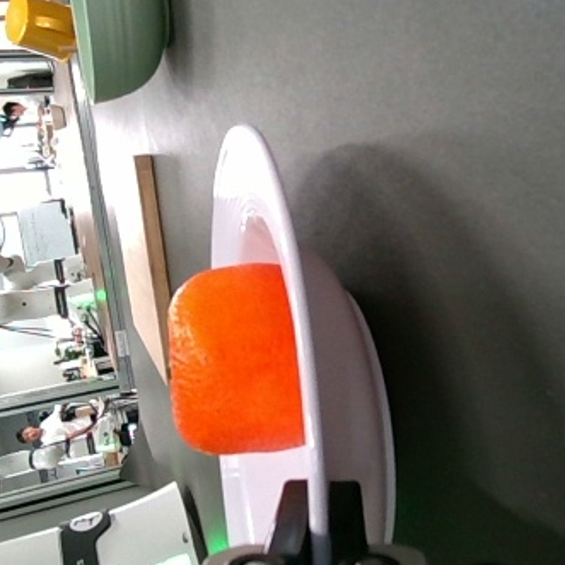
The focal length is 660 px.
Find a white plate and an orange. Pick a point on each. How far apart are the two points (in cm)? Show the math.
White plate: pixel (347, 422), depth ≈ 16.0 cm
Orange: pixel (231, 320), depth ≈ 19.6 cm
Gap in the image plane ≈ 4.2 cm
Depth gap = 19.6 - 16.0 = 3.6 cm
Straight-line distance = √(gap in the image plane² + depth gap²) = √(4.2² + 3.6²) = 5.5 cm
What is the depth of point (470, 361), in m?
0.170
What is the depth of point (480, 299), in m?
0.162
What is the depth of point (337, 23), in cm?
21.2
